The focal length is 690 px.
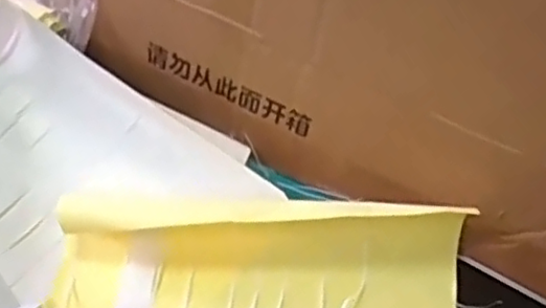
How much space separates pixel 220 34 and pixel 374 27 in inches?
4.83

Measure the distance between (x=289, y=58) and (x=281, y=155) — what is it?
0.264 feet

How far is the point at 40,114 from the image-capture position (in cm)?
52.0

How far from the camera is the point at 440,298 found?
0.467m

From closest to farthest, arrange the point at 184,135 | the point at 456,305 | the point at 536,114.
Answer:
1. the point at 536,114
2. the point at 456,305
3. the point at 184,135

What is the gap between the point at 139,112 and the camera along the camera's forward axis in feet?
1.709

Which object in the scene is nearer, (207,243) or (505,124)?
(505,124)

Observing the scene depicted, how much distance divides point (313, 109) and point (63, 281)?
0.697 ft

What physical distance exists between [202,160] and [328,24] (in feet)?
0.440

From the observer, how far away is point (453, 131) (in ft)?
1.490

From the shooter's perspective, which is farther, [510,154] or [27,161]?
[27,161]

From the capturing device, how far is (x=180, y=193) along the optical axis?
0.486m

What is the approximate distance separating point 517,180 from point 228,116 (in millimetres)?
220

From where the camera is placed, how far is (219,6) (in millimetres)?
504

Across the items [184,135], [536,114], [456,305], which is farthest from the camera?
[184,135]

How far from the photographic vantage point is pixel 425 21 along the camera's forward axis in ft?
1.419

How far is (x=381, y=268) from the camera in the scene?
482 mm

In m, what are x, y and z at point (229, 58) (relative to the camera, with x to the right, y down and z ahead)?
(-0.032, -0.071, 0.520)

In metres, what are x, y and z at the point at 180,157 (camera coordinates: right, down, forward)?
(-0.068, 0.003, 0.508)

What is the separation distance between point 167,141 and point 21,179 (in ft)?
0.359

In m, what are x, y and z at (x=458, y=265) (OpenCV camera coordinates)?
(0.135, 0.081, 0.495)

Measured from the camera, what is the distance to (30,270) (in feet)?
1.522
